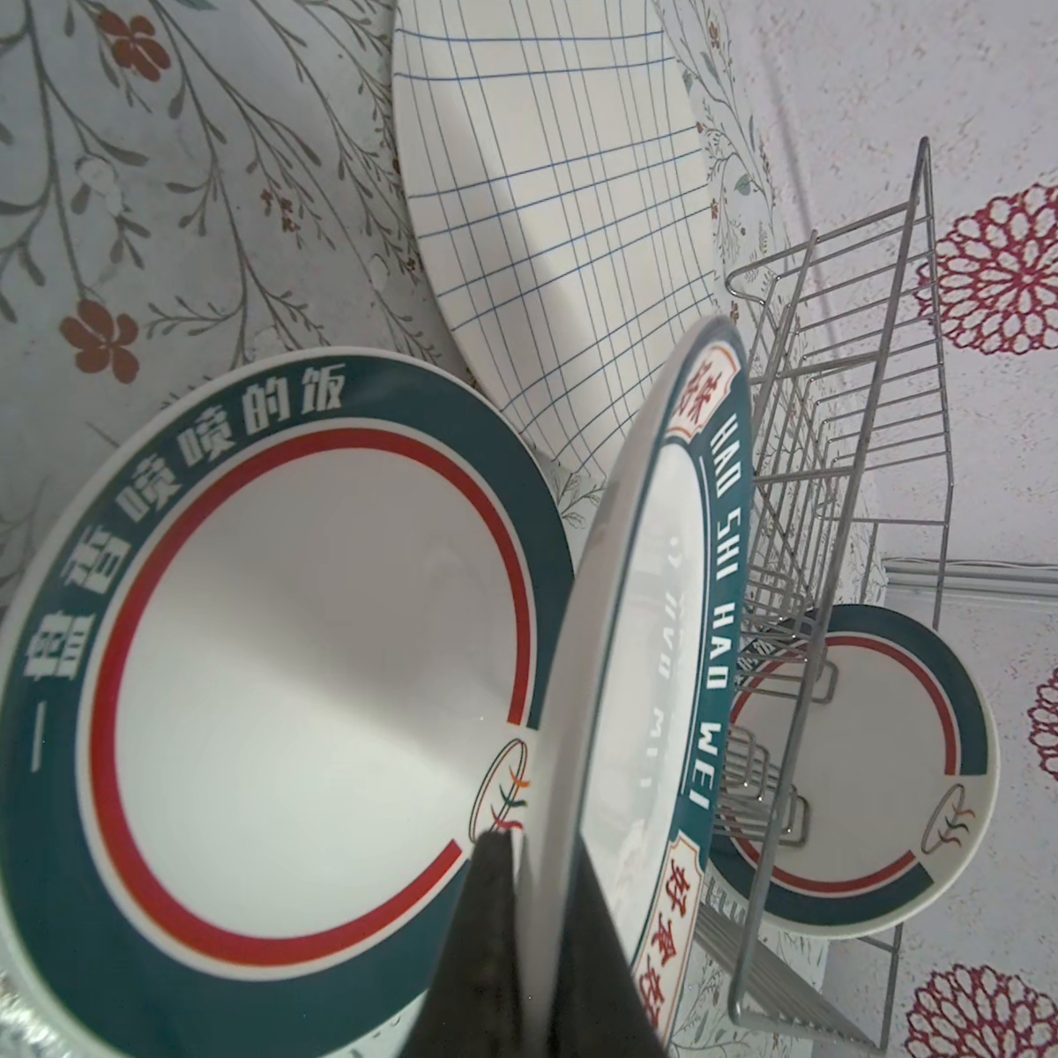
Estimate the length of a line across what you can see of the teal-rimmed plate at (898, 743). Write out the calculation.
Physical size ≈ 15.1 cm
Edge pixels: (861, 935), (930, 628)
Size in pixels = √((930 - 861)² + (935 - 628)²) = 315 px
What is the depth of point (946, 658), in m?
0.31
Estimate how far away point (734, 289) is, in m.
0.45
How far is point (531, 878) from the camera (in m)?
0.07
